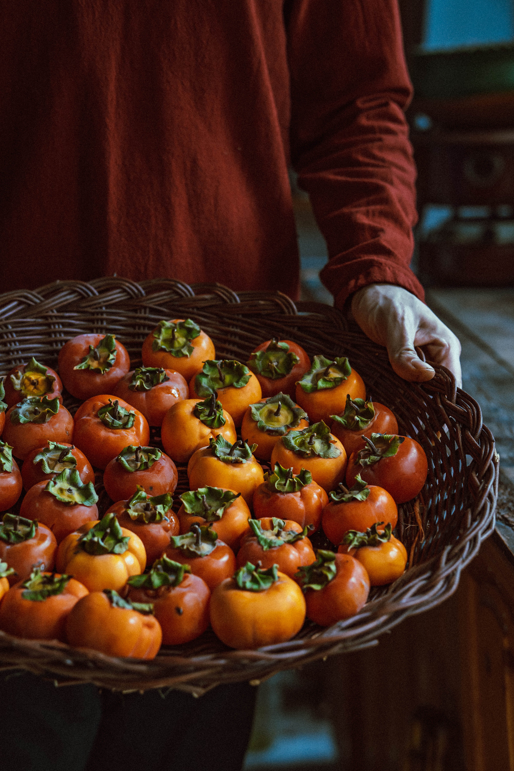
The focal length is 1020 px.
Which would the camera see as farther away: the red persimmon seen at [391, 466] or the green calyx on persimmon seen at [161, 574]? The red persimmon lies farther out.
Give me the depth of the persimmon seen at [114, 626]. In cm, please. Somewhere near 69.7 cm.
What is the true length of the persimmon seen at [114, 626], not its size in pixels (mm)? Approximately 66 mm.
